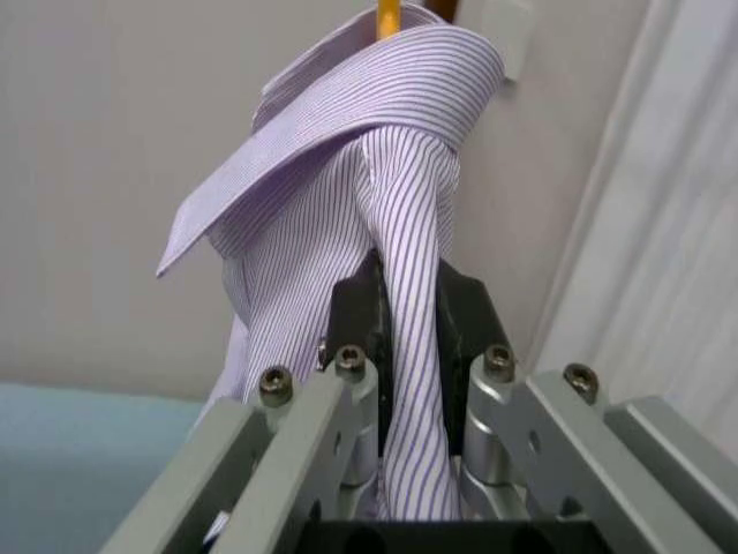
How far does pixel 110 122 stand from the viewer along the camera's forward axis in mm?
536

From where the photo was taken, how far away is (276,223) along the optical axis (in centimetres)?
17.1

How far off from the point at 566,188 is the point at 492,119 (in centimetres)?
18.0

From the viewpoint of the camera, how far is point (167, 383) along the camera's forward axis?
0.701 m

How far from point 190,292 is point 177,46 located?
292mm

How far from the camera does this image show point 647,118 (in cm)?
58.6

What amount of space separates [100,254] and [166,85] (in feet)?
0.784

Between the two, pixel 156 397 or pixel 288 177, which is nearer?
pixel 288 177

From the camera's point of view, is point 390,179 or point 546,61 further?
point 546,61

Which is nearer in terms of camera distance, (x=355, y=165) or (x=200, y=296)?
(x=355, y=165)

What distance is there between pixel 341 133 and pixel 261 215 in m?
0.050

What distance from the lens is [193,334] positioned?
0.672m

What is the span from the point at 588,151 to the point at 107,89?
30.52 inches

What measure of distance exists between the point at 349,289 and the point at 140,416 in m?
0.719

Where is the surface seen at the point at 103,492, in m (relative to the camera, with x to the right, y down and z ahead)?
(-0.446, 0.270, 0.629)

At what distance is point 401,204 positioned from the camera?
127 millimetres

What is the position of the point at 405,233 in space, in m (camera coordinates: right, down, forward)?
(0.013, -0.011, 0.122)

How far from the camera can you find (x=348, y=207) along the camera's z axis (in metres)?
0.150

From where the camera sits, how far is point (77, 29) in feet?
1.623

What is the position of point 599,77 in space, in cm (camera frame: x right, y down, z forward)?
(39.4, -25.6, 62.6)

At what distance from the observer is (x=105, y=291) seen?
625mm
